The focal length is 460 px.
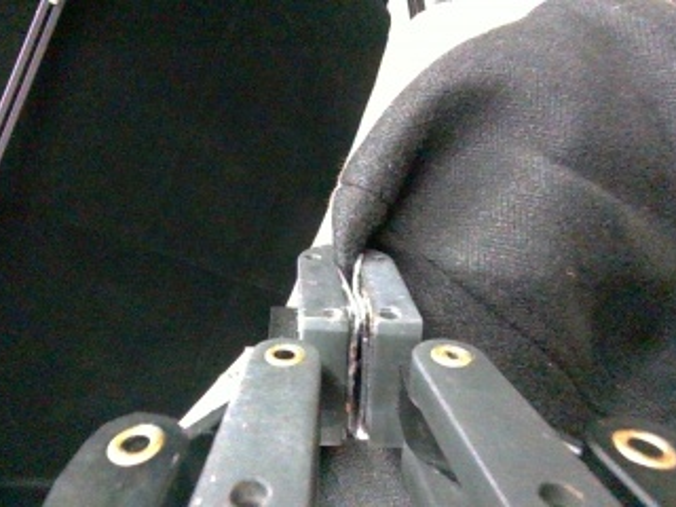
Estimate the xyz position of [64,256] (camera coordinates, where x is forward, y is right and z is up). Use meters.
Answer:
(1.079, -0.675, -0.008)

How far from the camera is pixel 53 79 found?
0.965 m

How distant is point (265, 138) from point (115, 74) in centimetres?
41.9

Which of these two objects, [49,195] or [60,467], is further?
[60,467]

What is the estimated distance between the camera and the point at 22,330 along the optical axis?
42.27 inches

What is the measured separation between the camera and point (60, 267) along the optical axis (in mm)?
1079

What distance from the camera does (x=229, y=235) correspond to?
1.309 meters

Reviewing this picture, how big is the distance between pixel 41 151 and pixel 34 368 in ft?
1.831

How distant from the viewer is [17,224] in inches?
39.37

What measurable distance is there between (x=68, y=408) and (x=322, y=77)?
1.188 m

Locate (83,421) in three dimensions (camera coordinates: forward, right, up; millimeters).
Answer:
(1238, -720, -475)

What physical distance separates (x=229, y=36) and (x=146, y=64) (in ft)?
0.763

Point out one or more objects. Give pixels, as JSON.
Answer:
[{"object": "black cloth", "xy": [575, 178]}]

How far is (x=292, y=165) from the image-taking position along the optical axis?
1367 mm

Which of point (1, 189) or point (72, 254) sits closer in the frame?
point (1, 189)

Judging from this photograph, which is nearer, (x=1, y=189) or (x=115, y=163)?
(x=1, y=189)

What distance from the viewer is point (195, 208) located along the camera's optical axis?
48.53 inches

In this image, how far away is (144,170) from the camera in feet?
3.712
